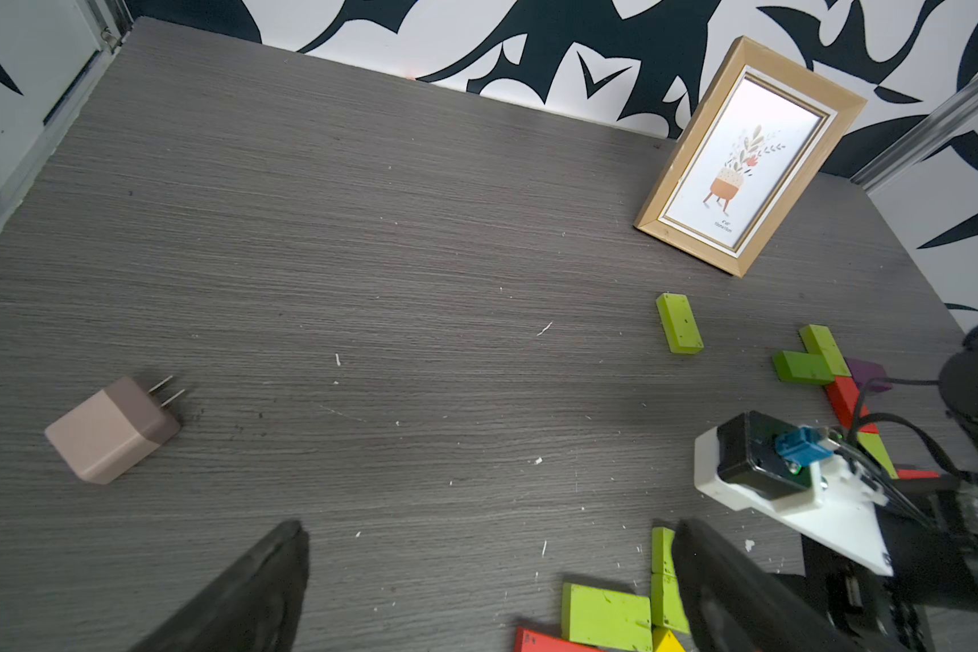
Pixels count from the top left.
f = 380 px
The longest visible dimension of the lime green block @ (605, 617) is 6.1 centimeters.
Along the camera's viewing axis, the beige plug charger @ (119, 425) is 22.3 centimeters out.
